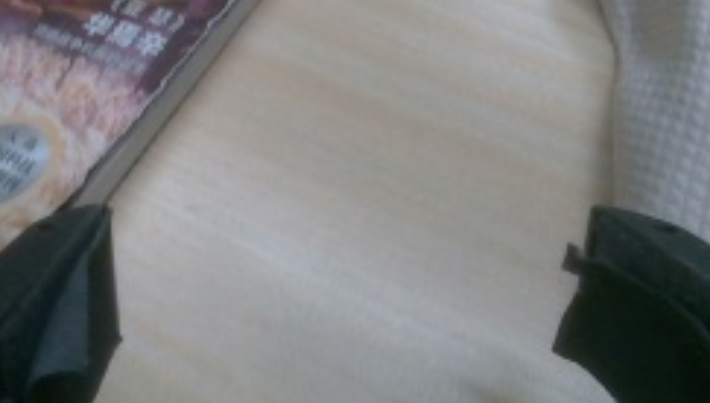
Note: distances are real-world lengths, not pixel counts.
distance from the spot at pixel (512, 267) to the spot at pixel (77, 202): 97 millimetres
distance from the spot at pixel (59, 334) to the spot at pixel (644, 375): 71 millimetres
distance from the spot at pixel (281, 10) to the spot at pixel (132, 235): 77 millimetres
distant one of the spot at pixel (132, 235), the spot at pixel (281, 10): The spot at pixel (281, 10)
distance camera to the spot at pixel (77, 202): 138 millimetres
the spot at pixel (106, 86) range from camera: 153 millimetres
